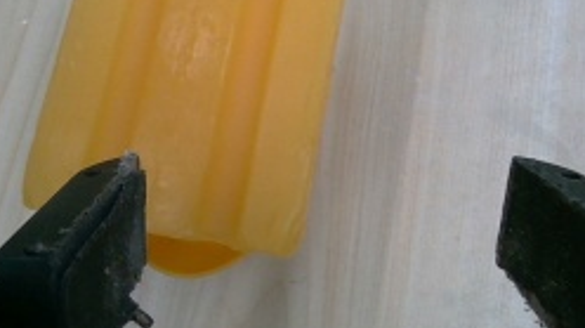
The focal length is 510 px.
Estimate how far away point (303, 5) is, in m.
0.13
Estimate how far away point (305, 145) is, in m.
0.12
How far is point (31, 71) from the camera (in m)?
0.22
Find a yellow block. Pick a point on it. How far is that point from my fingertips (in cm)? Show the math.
Where the fingertips would meet: pixel (322, 190), depth ~ 11.4 cm
Yellow block: pixel (189, 81), depth ~ 12.7 cm
Ahead = object depth - fingertip depth = 12.7 - 11.4 = 1.3 cm
Right of the fingertips ~ -3.1 cm
Down from the fingertips ~ -2.6 cm
Straight-line distance = sqrt(ahead**2 + right**2 + down**2) = sqrt(1.3**2 + (-3.1)**2 + (-2.6)**2) = 4.2 cm
